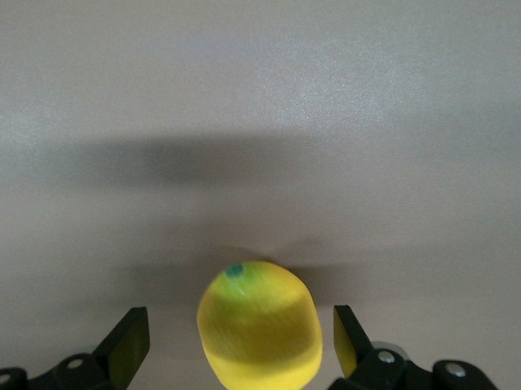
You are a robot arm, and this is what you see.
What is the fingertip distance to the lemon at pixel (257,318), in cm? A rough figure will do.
about 2 centimetres
